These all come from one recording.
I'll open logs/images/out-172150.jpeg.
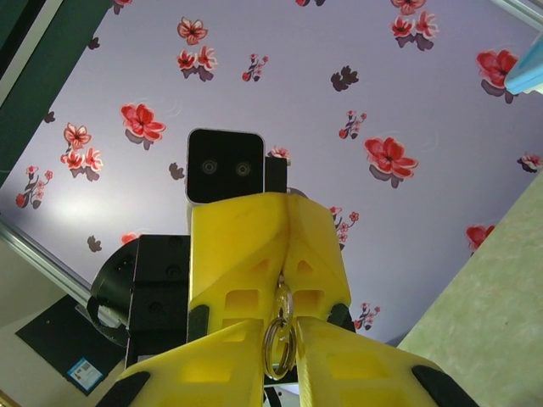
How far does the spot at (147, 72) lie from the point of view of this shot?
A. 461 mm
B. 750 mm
B
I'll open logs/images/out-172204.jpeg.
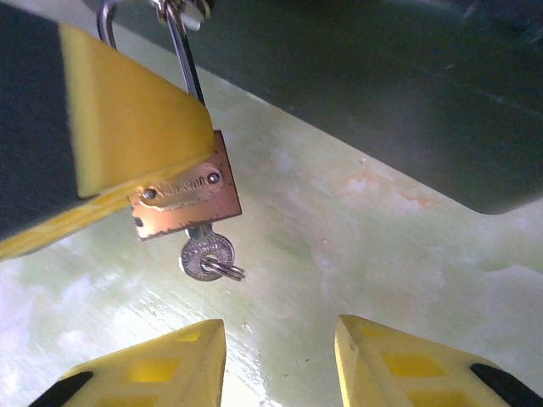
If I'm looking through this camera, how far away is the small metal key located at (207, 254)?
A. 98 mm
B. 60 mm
A
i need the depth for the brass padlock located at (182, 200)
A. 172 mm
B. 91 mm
B
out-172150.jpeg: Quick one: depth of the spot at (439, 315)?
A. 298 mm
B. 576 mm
B
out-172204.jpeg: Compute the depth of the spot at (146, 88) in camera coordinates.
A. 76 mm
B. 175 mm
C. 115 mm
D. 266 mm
A
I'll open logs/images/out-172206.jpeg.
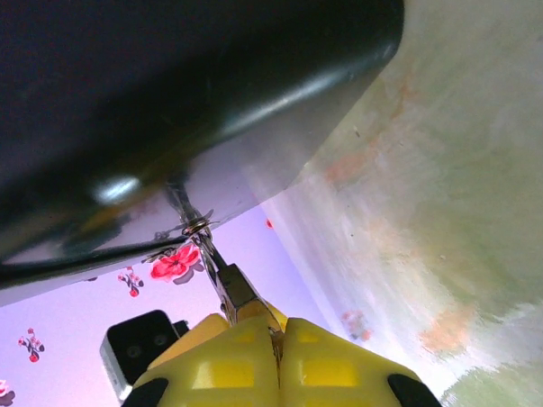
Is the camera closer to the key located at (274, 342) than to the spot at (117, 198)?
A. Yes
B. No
B
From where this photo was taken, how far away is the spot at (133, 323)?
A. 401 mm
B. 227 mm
B
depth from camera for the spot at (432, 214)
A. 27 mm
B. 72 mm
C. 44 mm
B
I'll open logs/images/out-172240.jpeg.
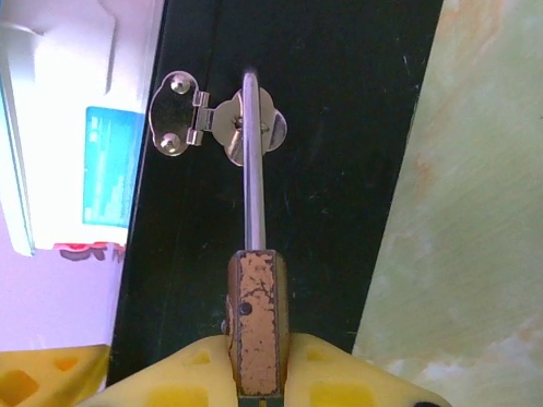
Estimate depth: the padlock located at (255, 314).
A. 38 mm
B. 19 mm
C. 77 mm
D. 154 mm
C
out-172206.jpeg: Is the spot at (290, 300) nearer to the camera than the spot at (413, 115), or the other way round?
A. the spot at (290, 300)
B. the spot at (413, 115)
B
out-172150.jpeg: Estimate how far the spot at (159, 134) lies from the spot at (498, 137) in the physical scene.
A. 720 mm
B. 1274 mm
A
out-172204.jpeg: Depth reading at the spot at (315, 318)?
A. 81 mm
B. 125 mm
B
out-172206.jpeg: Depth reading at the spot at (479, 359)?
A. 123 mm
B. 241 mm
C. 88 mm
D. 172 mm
C
